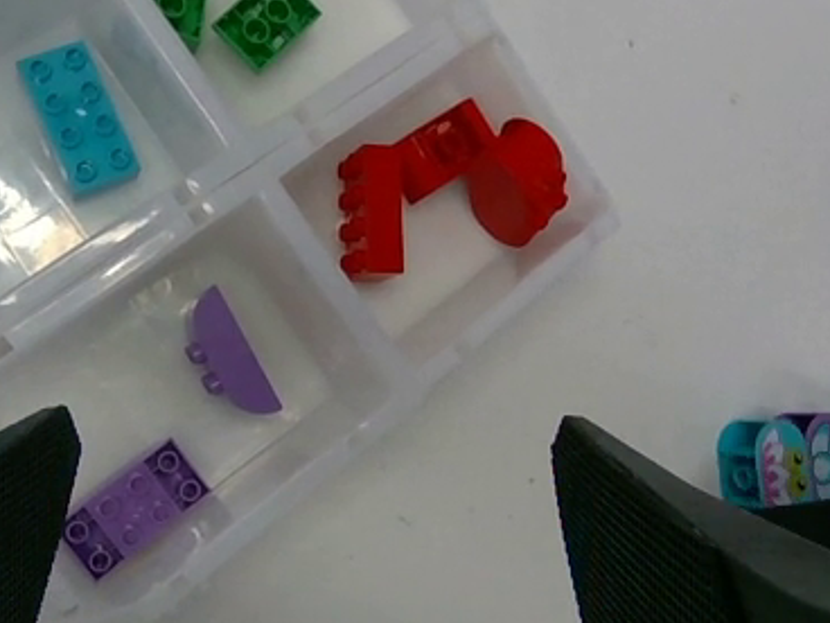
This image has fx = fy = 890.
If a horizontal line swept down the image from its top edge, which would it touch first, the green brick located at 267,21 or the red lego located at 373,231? the green brick
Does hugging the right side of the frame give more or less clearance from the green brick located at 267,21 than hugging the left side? more
